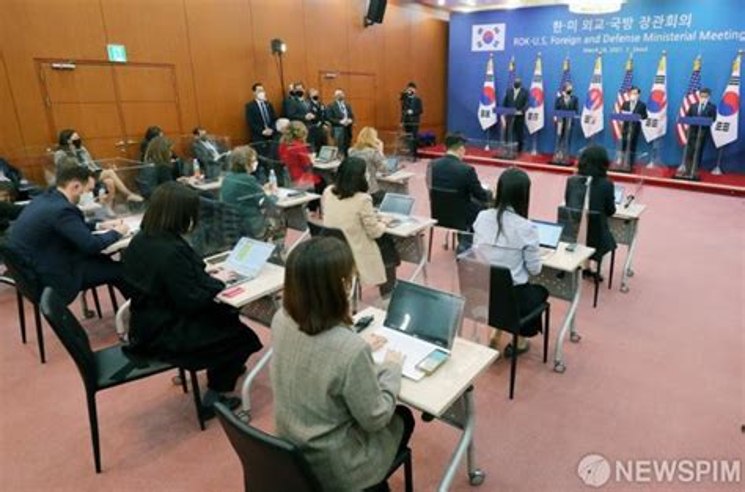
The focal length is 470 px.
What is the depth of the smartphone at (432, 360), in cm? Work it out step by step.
Opposite edges: (420, 371), (445, 351)
Real span across the view ≈ 12.4 cm
Span in pixels = √((445 − 420)² + (371 − 351)²) = 32 px
Depth = focal length × real span / span in pixels = 470 × 12.4 / 32 = 182.1 cm
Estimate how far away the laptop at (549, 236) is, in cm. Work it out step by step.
Opposite edges: (535, 227), (562, 227)
Real span across the view ≈ 18.6 cm
Span in pixels = 562 − 535 = 27 px
Depth = focal length × real span / span in pixels = 470 × 18.6 / 27 = 323.8 cm
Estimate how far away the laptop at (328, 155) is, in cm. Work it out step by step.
Opposite edges: (316, 156), (338, 156)
Real span across the view ≈ 31.9 cm
Span in pixels = 338 − 316 = 22 px
Depth = focal length × real span / span in pixels = 470 × 31.9 / 22 = 681.5 cm
